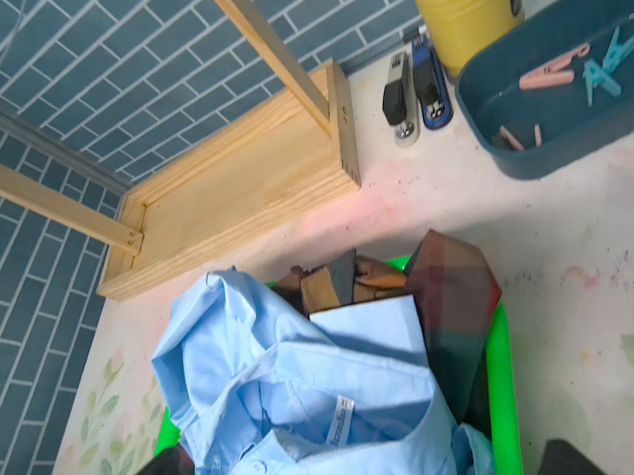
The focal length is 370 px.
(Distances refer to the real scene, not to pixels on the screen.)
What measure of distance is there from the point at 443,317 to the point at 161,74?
710mm

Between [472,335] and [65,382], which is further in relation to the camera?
[65,382]

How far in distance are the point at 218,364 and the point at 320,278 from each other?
0.477 ft

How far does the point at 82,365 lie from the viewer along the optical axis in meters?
0.85

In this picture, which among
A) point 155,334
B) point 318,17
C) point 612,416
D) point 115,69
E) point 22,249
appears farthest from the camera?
point 22,249

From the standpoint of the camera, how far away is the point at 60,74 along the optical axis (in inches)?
30.23

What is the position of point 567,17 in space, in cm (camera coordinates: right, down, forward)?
(29.0, -23.6, 40.4)

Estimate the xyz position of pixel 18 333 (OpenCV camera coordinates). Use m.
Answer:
(-0.573, 0.176, 0.778)

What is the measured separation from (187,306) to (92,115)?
65.6 cm

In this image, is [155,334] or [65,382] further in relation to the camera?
[65,382]

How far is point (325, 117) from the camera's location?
56.3cm

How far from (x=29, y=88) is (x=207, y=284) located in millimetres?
705

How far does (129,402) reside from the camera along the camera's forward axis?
65.1 centimetres

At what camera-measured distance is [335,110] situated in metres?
0.57

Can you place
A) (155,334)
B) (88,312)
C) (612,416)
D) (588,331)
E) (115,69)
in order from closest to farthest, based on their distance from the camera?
(612,416)
(588,331)
(155,334)
(115,69)
(88,312)

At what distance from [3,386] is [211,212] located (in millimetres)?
481

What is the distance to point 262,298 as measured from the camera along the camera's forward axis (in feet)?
1.18

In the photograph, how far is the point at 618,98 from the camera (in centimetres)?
37.2

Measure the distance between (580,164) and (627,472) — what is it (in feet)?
0.89

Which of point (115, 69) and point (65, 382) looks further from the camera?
point (65, 382)

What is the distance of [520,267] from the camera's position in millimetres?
362

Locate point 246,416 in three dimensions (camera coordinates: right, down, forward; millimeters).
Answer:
(-63, 154, 343)

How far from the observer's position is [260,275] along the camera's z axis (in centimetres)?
58.8
